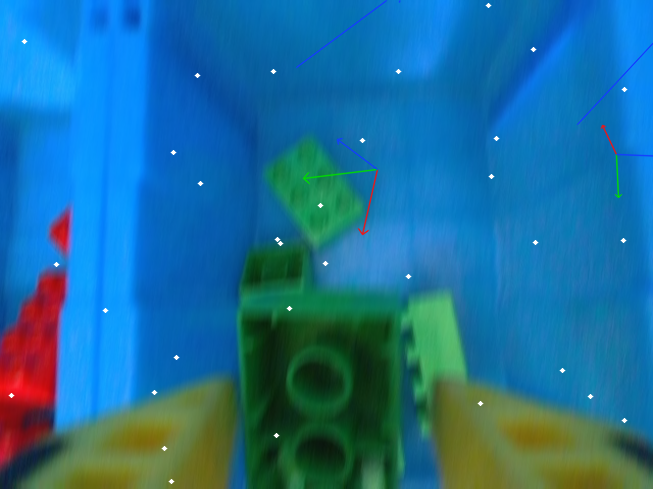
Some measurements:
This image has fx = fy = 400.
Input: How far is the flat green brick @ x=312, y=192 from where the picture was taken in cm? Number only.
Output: 19.6
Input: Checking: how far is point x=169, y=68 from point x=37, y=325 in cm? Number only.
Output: 14.4
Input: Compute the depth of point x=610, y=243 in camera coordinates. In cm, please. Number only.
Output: 10.7
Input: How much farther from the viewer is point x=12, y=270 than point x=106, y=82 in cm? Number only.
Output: 11.5
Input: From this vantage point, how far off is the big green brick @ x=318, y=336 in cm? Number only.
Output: 9.4
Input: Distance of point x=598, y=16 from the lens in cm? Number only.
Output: 11.0
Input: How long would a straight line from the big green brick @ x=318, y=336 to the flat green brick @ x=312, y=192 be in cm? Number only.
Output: 11.3
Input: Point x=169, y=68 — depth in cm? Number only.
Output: 13.1
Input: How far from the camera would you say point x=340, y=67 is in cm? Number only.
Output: 18.3
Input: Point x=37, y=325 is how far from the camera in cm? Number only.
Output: 19.1
